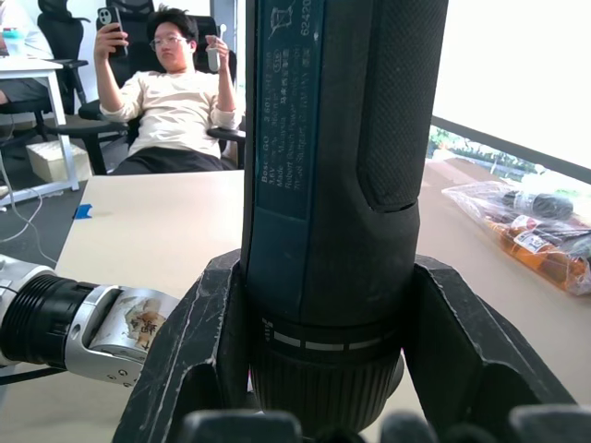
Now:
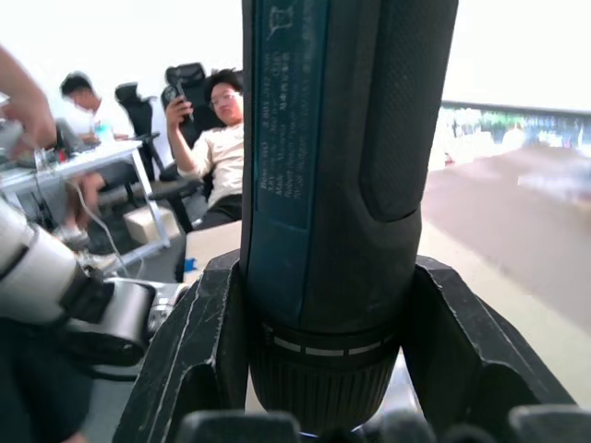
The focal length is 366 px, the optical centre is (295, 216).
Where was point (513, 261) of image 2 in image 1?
hidden
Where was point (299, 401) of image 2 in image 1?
on the gripper
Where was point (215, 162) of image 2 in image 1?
[145, 108]
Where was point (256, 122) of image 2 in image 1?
on the gripper
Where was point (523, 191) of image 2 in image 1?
[443, 201]
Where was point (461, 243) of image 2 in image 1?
hidden
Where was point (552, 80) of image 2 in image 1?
[487, 105]
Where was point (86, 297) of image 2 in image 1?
out of view
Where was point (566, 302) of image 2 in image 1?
hidden
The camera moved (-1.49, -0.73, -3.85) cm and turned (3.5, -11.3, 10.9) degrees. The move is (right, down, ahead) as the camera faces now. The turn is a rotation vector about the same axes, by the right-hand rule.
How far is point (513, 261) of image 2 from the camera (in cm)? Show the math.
Match in image 1: hidden, so can't triangulate
Estimated depth ~ 44.6 cm
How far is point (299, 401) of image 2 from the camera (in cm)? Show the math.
Match in image 1: it moves with the camera, so can't triangulate
Estimated depth ~ 8.2 cm
